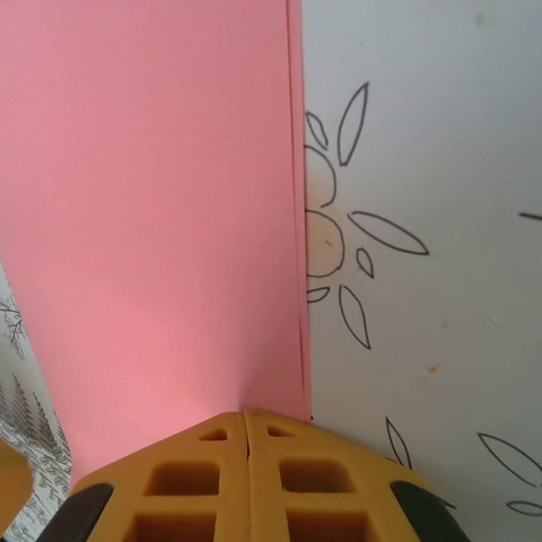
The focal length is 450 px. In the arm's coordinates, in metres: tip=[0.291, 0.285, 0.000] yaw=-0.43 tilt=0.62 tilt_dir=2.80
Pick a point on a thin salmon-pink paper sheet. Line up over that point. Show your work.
Thin salmon-pink paper sheet: at (127, 127)
Where the gripper would land: (252, 432)
Error right in the image ≈ -0.025 m
Error up in the image ≈ 0.060 m
Image right, in the arm's axes = (cos(yaw), sin(yaw)) = (cos(-0.43), sin(-0.43)) = (0.909, -0.417)
Image up, in the arm's axes = (-sin(yaw), cos(yaw)) = (0.417, 0.909)
Move = error right × image right + error up × image up = -0.025 × (0.909, -0.417) + 0.060 × (0.417, 0.909) = (0.002, 0.065) m
New position = tip + move = (0.291, 0.285) + (0.002, 0.065) = (0.293, 0.350) m
Length of the move = √(0.002² + 0.065²) = 0.065 m
Lined up to begin with (within 0.02 m)? 0.065 ≥ 0.02, so no
